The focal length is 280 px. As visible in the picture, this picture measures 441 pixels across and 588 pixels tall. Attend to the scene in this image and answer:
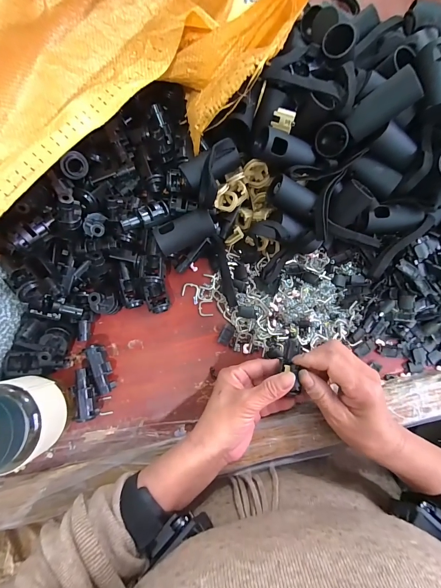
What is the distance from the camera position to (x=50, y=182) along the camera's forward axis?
0.291 metres

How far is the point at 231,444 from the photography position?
10.08 inches

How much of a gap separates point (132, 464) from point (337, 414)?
0.212 metres

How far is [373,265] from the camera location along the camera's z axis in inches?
12.79

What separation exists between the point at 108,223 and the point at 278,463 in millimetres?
321

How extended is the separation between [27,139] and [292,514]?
0.383 metres

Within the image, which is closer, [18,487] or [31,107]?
[31,107]

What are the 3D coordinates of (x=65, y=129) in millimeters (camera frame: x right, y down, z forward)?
(-132, -140, 239)

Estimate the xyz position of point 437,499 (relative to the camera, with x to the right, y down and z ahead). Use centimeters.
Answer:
(19.7, 18.6, 25.4)

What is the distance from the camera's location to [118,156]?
0.320m

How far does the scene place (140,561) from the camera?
0.228 metres

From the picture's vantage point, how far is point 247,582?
0.165m

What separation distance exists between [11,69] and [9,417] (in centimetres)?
28.0

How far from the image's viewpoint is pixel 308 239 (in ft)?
0.997

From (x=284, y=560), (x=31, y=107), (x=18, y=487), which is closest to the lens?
(x=284, y=560)

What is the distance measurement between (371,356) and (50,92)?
42.4 cm

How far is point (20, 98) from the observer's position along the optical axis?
0.240m

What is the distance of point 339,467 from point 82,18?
1.745ft

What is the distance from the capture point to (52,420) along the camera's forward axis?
0.265 metres

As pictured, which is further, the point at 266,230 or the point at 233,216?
the point at 233,216

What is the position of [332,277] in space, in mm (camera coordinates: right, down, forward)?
(134, -20, 335)

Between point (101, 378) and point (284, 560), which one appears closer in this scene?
point (284, 560)

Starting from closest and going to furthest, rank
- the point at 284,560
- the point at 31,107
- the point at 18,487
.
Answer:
the point at 284,560
the point at 31,107
the point at 18,487
